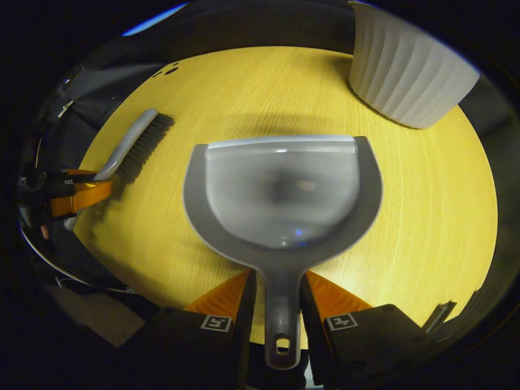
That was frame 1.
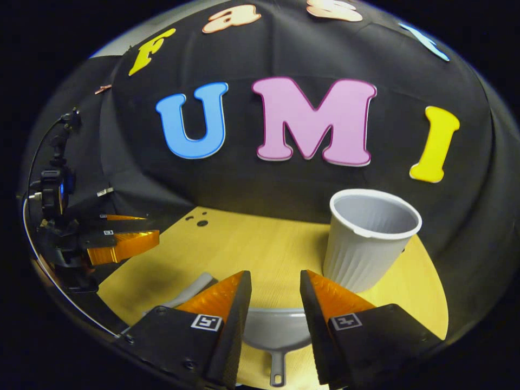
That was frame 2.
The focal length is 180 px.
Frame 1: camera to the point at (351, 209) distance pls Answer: About 155 millimetres
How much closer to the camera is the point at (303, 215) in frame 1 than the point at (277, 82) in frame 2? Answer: 233 millimetres
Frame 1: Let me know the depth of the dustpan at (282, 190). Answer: About 173 millimetres
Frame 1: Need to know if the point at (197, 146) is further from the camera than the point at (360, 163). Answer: Yep
